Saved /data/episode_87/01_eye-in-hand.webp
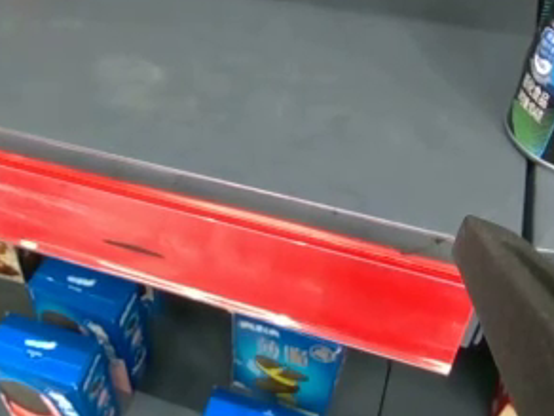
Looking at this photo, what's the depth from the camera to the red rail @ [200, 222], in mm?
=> About 237 millimeters
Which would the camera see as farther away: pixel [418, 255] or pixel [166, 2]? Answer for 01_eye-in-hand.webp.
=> Pixel [166, 2]
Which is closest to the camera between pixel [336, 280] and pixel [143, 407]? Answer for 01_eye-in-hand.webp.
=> Pixel [336, 280]
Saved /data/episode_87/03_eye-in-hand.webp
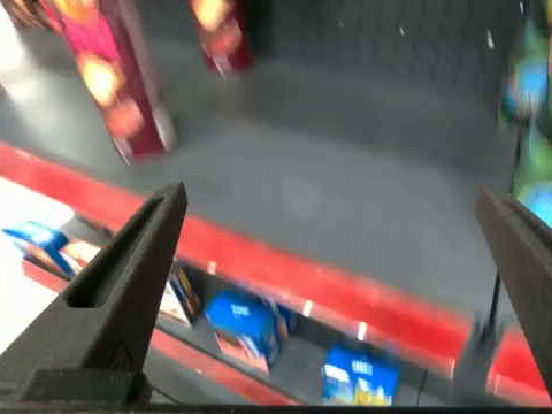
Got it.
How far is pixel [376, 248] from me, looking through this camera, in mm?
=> About 296 millimeters
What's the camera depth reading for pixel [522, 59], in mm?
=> About 308 millimeters
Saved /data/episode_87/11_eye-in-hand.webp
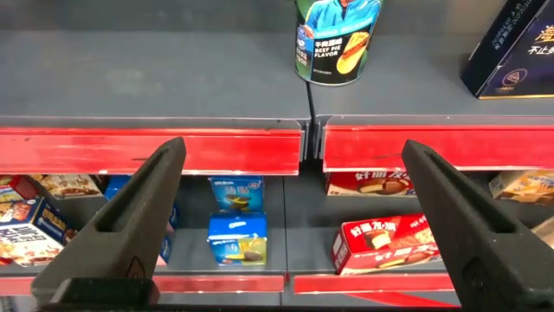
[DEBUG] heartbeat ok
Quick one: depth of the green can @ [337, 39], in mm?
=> About 229 millimeters
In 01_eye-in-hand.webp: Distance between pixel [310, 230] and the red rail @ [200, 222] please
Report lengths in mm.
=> About 42 millimeters
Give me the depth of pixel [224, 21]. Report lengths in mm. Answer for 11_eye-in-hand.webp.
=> About 336 millimeters
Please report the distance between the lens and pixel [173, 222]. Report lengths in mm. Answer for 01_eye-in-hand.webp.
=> About 240 millimeters
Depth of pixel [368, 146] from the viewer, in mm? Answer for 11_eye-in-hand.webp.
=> About 242 millimeters
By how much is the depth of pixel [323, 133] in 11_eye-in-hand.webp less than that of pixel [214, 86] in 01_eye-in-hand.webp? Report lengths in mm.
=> 49 millimeters
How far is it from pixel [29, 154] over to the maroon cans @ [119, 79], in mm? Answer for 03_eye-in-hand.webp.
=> About 169 millimeters
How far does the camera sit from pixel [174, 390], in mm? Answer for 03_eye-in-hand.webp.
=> About 820 millimeters
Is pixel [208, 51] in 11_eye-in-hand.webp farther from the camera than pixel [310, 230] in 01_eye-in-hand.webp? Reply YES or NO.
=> YES
